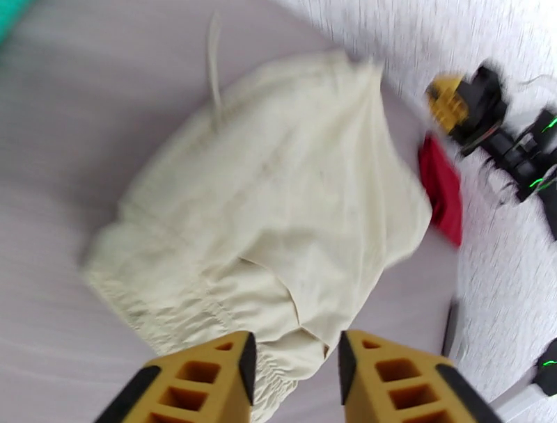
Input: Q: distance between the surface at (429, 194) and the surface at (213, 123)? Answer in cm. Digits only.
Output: 46.8
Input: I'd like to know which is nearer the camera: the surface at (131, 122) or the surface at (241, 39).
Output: surface at (131, 122)
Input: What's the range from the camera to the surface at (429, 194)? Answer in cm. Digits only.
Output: 55.2
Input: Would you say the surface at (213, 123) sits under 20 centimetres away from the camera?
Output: No.
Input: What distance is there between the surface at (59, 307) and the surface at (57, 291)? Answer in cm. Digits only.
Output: 1.2
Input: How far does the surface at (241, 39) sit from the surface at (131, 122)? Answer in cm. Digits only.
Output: 17.8
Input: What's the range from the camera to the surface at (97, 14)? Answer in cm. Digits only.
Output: 18.1
